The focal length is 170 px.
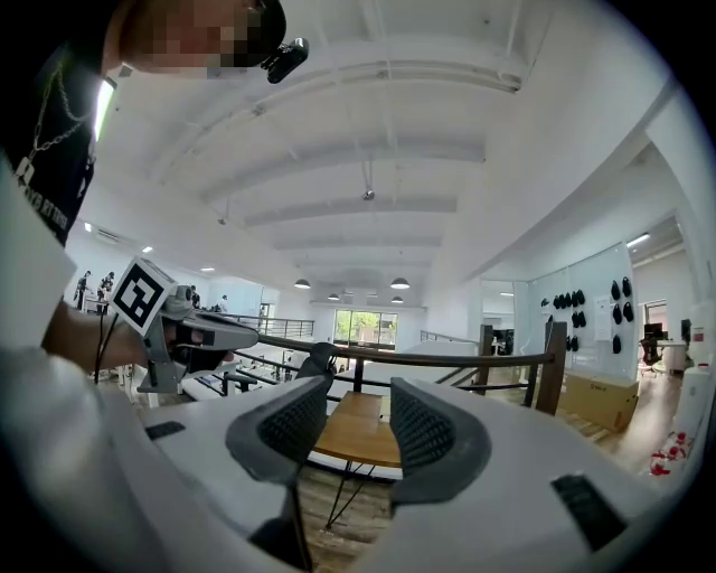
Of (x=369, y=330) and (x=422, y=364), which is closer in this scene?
(x=422, y=364)

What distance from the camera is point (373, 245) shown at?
4.725m

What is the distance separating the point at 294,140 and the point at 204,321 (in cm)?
293.0

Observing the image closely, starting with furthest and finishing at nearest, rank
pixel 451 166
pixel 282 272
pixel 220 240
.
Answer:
pixel 282 272, pixel 220 240, pixel 451 166

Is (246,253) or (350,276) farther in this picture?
(350,276)

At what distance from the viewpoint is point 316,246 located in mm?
4946

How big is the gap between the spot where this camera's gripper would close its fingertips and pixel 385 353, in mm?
1106

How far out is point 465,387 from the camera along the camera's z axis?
973 millimetres

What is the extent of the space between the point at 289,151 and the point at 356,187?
1.373m

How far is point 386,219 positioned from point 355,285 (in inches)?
120.42

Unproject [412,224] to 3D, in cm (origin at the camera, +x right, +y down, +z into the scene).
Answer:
(135.4, -168.4, 396.2)

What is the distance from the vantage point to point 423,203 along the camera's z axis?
3.202 m

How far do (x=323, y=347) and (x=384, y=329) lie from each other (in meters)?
5.448

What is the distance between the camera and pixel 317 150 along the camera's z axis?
2.096m

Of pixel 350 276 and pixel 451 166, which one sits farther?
pixel 350 276

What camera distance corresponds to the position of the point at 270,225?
431.5 cm

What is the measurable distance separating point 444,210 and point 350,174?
2.044m

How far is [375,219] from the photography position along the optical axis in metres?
3.667

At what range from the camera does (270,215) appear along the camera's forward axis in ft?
12.913

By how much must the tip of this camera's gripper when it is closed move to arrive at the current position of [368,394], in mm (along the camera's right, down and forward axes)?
(77, 639, 928)

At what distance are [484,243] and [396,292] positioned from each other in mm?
4493

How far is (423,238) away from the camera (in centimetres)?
449.4

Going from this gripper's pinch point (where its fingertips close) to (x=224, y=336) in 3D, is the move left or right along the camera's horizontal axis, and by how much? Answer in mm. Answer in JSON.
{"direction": "left", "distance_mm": 169}

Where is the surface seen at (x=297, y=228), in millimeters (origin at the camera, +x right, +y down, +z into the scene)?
(-1739, -1786, 4494)

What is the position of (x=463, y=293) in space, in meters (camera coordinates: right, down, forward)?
(2.361, 0.049, 3.428)

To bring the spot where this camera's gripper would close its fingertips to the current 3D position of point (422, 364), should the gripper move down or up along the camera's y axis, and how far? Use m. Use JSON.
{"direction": "down", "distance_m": 0.438}

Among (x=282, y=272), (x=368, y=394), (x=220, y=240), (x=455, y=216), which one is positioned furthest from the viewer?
(x=282, y=272)
